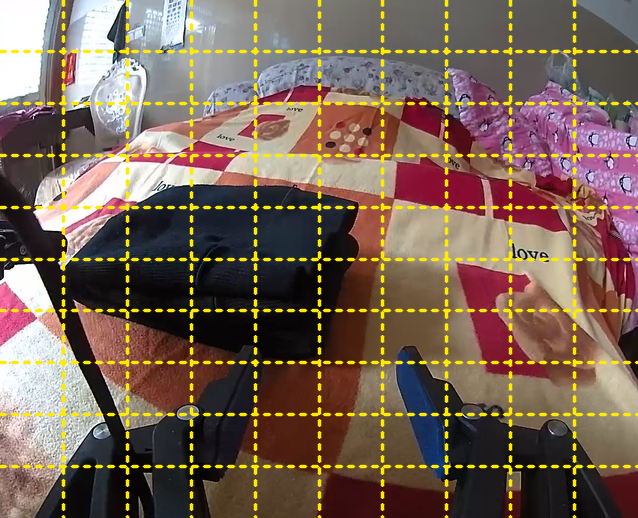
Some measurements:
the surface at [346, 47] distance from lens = 1169 mm.
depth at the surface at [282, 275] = 151 mm.
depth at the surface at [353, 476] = 109 mm.
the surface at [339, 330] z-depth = 198 mm.
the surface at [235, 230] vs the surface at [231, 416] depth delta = 134 mm.
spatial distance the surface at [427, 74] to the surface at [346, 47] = 469 mm.
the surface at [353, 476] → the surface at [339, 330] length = 102 mm.
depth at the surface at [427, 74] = 935 mm.
